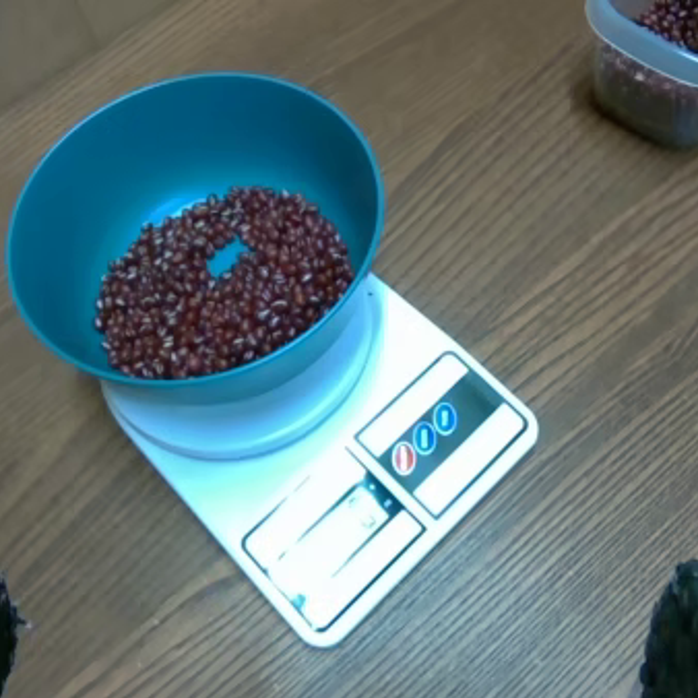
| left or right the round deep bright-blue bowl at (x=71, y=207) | left |
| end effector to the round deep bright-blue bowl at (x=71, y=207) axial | 260 mm |
